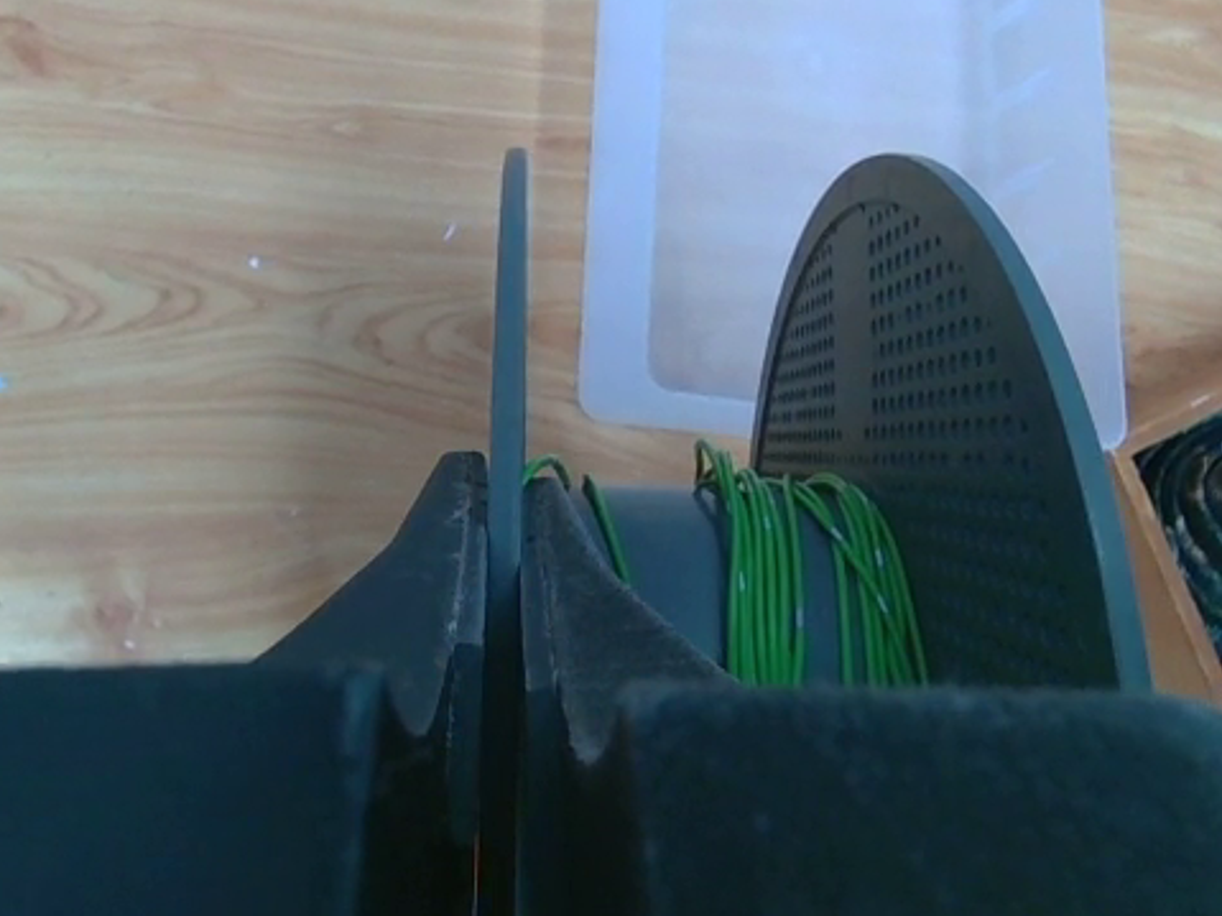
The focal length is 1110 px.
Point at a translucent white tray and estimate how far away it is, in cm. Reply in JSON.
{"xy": [848, 8], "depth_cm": 42.7}
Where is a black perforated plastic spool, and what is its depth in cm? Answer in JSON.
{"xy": [924, 399], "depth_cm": 16.2}
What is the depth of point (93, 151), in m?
0.339
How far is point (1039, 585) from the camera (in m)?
0.130
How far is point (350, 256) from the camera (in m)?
0.355
